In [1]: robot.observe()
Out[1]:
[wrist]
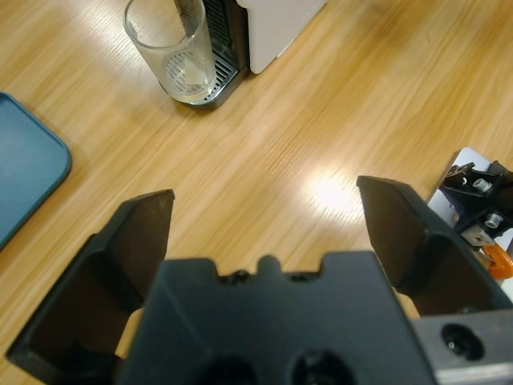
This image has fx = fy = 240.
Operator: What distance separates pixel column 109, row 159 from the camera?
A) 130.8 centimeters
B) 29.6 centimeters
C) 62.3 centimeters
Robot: B) 29.6 centimeters
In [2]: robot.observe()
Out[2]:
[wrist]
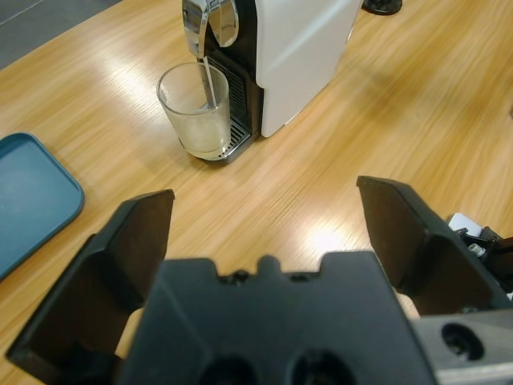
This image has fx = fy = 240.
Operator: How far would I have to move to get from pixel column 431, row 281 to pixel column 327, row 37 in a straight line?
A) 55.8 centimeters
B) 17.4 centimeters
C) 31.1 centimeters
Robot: C) 31.1 centimeters
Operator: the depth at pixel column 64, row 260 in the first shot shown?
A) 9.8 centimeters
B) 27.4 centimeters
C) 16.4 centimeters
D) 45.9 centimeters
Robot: B) 27.4 centimeters
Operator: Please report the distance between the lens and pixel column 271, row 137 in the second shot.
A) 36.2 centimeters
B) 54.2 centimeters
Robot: A) 36.2 centimeters
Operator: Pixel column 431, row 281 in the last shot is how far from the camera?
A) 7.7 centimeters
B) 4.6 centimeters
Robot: A) 7.7 centimeters
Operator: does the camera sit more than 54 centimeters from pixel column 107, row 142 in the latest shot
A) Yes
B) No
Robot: B) No
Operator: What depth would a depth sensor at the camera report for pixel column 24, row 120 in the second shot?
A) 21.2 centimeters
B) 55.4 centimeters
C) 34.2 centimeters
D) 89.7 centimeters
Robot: C) 34.2 centimeters
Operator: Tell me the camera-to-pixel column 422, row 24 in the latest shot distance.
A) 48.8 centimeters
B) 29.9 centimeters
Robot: A) 48.8 centimeters
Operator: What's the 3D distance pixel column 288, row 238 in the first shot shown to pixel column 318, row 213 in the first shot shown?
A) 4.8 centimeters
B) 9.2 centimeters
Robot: A) 4.8 centimeters
